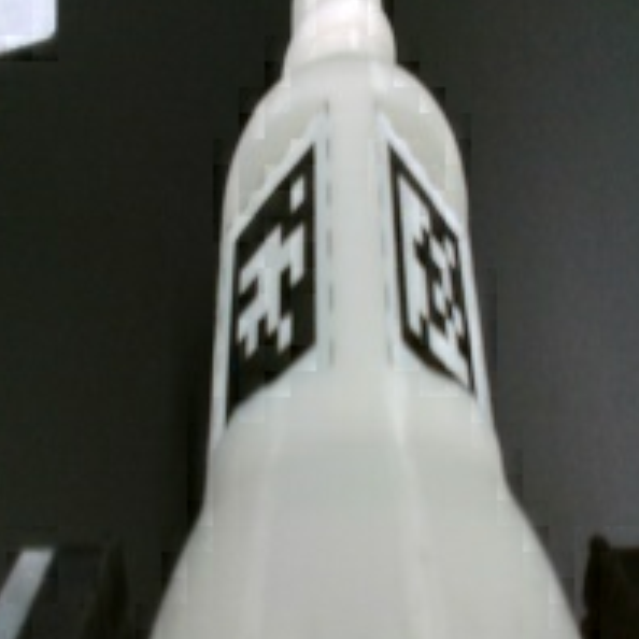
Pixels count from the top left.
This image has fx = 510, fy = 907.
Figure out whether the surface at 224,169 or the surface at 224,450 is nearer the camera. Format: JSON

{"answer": "surface at 224,450"}

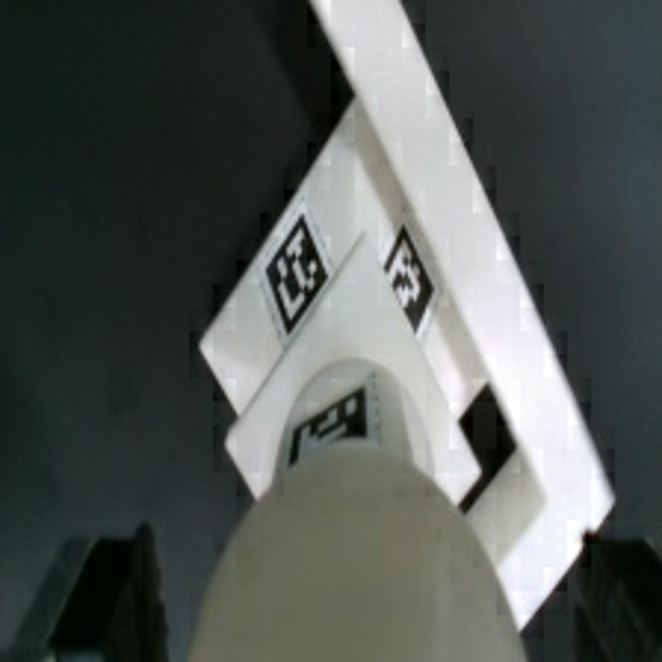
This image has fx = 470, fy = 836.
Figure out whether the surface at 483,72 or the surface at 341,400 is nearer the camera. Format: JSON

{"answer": "surface at 341,400"}

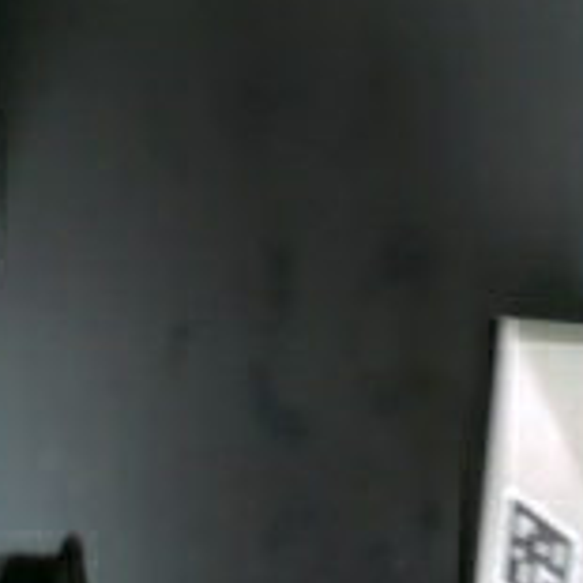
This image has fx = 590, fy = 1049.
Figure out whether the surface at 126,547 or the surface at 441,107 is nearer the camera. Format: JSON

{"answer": "surface at 441,107"}

